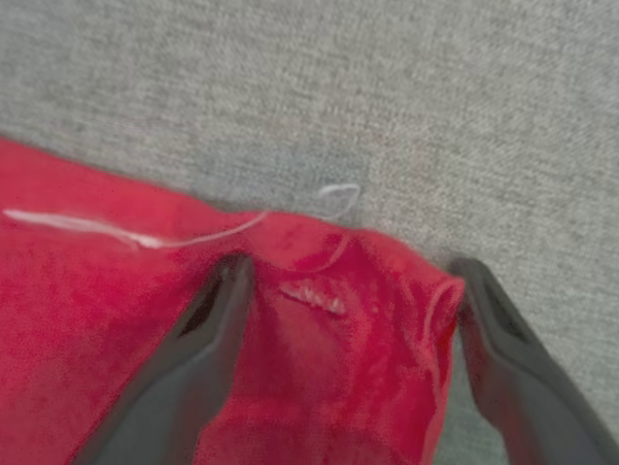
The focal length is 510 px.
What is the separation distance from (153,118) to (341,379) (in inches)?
2.41

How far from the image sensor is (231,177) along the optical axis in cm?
9.7

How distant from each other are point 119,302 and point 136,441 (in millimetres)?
35

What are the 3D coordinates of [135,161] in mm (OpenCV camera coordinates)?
(-33, -14, 97)

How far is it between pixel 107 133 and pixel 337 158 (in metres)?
0.04

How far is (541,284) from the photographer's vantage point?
100 mm

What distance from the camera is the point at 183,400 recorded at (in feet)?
0.24

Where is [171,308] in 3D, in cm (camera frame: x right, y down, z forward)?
(-2.6, 1.4, 9.6)

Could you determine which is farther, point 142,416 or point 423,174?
point 423,174

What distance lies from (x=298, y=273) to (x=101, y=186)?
0.130 feet

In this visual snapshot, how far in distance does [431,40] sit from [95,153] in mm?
68

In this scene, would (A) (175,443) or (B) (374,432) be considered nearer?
(A) (175,443)

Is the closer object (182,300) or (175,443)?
(175,443)

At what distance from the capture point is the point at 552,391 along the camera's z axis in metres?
0.07

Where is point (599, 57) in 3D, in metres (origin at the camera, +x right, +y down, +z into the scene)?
(0.058, -0.035, 0.098)

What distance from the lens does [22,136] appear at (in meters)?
0.10

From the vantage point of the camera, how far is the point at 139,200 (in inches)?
3.71

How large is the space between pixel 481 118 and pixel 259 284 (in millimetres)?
54

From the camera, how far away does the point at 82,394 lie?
0.10m

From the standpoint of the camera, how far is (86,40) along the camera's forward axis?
9.5 centimetres

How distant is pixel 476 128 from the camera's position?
0.10m
